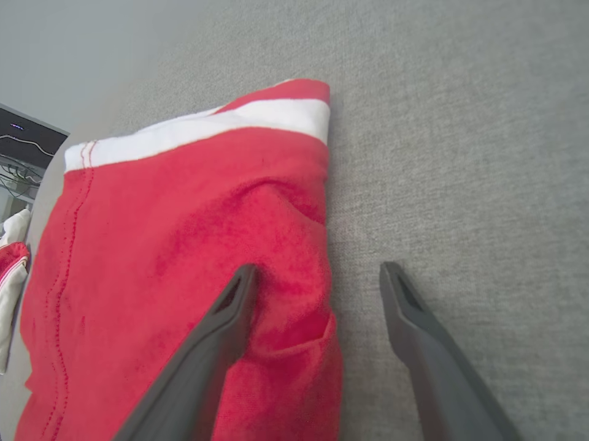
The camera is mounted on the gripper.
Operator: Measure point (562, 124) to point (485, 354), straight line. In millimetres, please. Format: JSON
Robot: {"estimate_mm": 68}
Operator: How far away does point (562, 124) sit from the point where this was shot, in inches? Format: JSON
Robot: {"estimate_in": 3.1}
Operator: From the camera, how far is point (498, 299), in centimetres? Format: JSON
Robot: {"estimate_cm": 7.8}
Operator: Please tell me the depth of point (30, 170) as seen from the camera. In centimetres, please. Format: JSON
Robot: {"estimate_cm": 142.5}
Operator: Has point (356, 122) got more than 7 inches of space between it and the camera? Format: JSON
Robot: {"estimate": false}
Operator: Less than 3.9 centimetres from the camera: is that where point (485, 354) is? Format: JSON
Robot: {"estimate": false}
